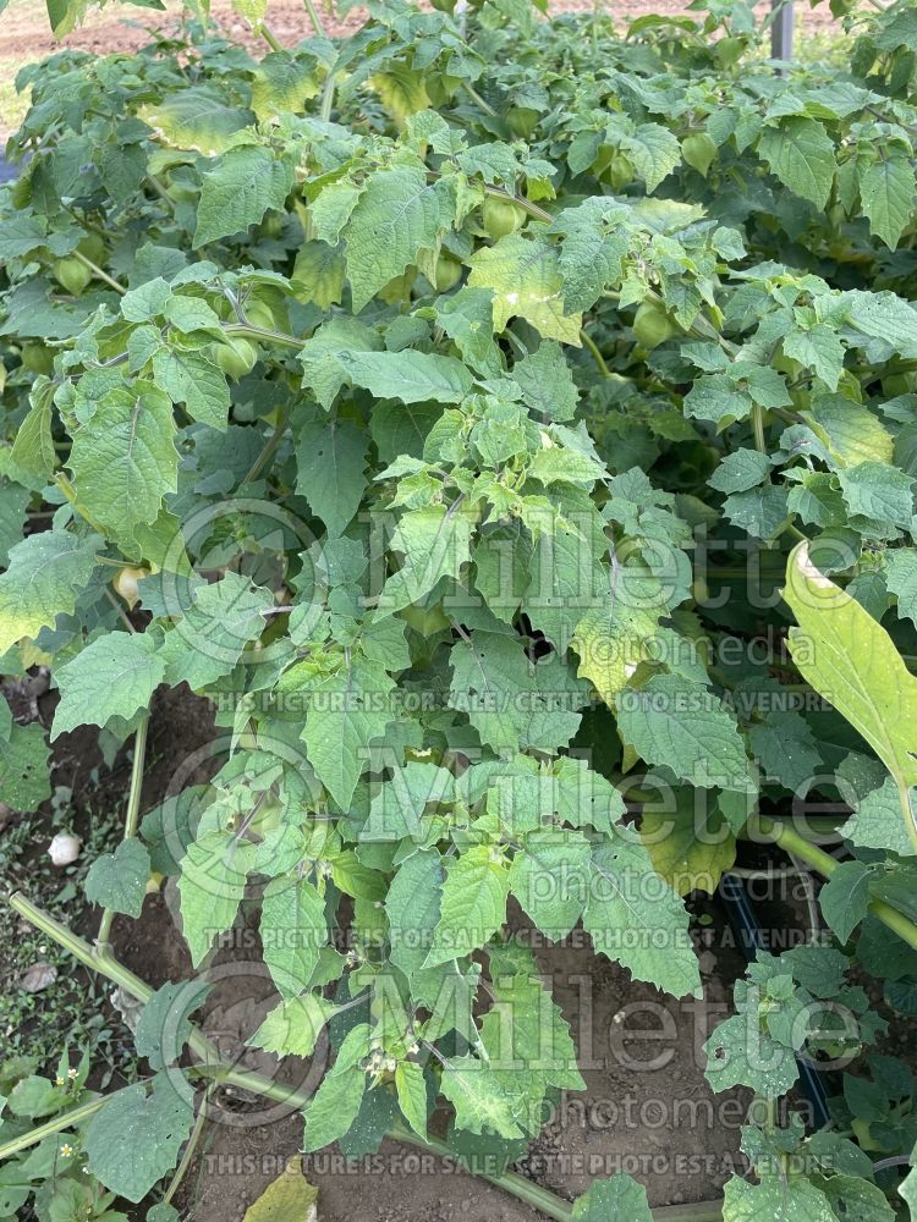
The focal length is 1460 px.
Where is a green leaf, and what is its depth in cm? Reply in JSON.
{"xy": [126, 460], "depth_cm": 77.3}
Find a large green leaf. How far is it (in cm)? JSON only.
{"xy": [139, 1135], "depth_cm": 96.1}
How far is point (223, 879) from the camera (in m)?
0.777
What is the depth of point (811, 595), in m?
0.600
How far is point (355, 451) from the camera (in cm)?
87.4
